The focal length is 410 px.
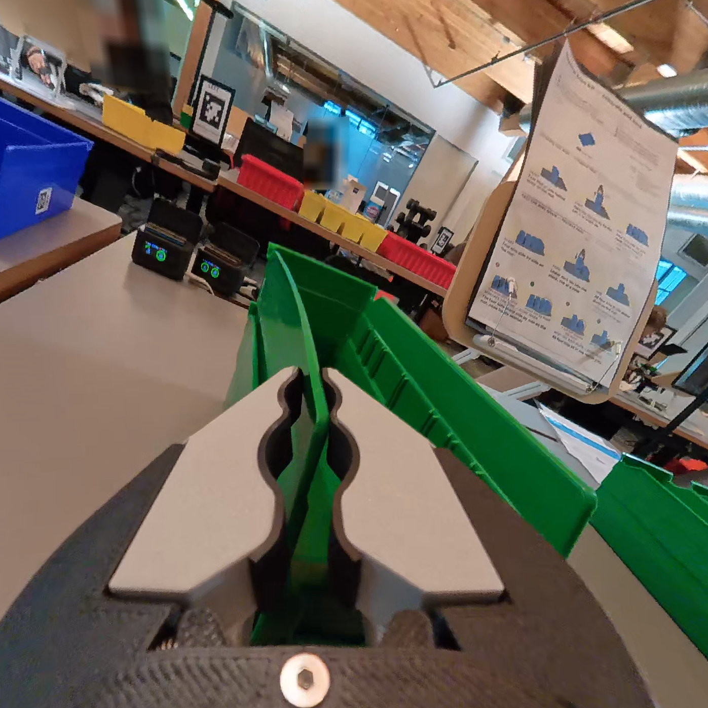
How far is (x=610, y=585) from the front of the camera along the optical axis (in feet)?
1.505

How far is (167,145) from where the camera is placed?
176.9 centimetres

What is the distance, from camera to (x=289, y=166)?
8.390ft

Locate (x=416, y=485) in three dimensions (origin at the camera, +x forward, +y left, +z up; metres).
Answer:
(0.083, -0.012, -0.028)

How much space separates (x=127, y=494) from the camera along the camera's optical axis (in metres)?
0.074

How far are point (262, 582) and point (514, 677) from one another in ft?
0.129

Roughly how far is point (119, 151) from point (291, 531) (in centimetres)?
197.9

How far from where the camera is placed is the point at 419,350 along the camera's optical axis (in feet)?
0.893

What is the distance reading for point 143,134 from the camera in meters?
1.648

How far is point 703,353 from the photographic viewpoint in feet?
4.752

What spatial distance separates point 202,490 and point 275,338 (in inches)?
5.72

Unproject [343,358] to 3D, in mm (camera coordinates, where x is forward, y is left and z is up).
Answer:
(372, 12, -7)

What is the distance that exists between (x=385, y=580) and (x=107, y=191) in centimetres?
205.3

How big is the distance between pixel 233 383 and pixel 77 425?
0.380 ft

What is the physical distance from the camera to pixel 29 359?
30.5cm

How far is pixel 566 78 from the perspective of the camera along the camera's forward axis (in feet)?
2.290

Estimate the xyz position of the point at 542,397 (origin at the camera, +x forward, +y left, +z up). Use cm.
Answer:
(292.4, -126.0, -32.6)

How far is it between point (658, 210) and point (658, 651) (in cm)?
64.3
